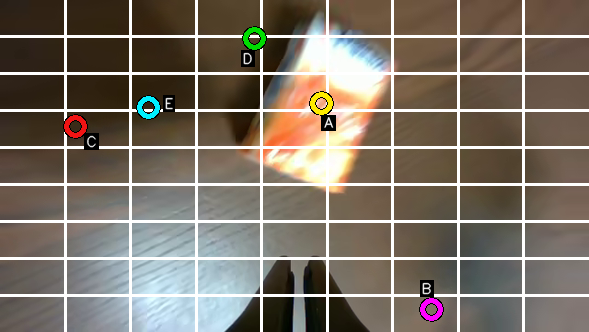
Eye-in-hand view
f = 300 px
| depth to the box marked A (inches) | 5.3 |
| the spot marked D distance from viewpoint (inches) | 5.8 |
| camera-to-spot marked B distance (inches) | 9.9 |
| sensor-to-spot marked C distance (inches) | 4.8 |
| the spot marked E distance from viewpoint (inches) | 5.2 |
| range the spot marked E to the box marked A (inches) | 3.0 |
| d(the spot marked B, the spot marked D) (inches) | 9.9 |
